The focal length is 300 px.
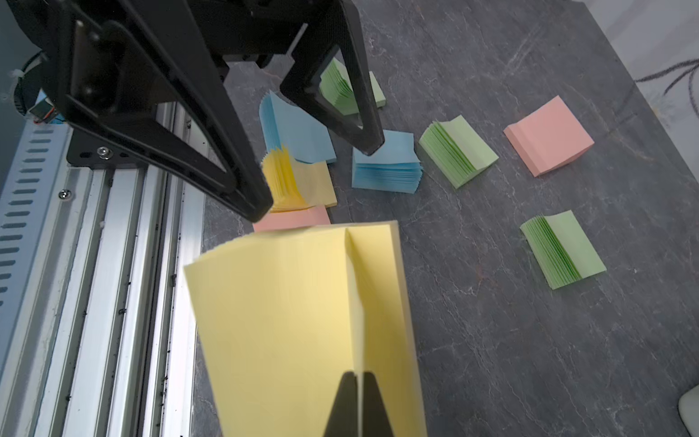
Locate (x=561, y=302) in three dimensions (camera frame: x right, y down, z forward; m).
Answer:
(0.238, 0.088, 0.340)

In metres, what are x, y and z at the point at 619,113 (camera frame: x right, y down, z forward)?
(0.440, -0.160, 0.488)

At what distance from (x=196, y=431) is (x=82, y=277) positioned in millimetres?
164

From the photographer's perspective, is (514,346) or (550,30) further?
(550,30)

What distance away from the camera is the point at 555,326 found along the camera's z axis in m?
0.33

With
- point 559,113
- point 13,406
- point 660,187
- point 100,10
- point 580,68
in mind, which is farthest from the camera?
point 580,68

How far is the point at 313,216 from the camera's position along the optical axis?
1.073ft

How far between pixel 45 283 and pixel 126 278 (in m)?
0.06

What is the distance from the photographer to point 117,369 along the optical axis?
0.26 m

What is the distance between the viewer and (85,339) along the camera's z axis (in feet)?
0.86

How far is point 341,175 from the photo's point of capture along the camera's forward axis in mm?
364

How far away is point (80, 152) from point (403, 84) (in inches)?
15.48

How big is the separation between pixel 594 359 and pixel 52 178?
0.58 m

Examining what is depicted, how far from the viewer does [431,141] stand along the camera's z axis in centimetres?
36.9

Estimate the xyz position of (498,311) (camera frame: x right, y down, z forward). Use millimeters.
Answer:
(160, 93, 325)

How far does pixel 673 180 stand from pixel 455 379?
45.4 cm

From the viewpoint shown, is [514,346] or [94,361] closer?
[94,361]

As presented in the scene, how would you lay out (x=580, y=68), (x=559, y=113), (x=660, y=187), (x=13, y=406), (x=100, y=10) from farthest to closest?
(x=580, y=68), (x=660, y=187), (x=559, y=113), (x=13, y=406), (x=100, y=10)

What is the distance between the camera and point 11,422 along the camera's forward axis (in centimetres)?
23.4

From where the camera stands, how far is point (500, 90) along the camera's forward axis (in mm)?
466

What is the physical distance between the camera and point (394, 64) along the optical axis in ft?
1.49

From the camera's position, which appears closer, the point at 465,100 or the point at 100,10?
the point at 100,10

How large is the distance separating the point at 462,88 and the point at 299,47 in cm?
35.0
